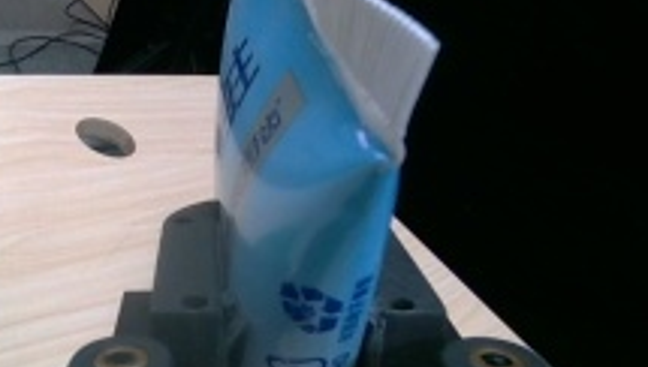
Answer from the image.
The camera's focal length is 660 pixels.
true distance the tube at (308,203) to point (146,58) - 1659 millimeters.
deeper of the tube at (308,203) and point (16,67) - Point (16,67).
point (513,347) to point (16,67) dist - 1931 millimeters.
measured depth of point (146,58) - 1634 millimeters.
camera proximity point (49,362) vs point (239,323) - Point (239,323).
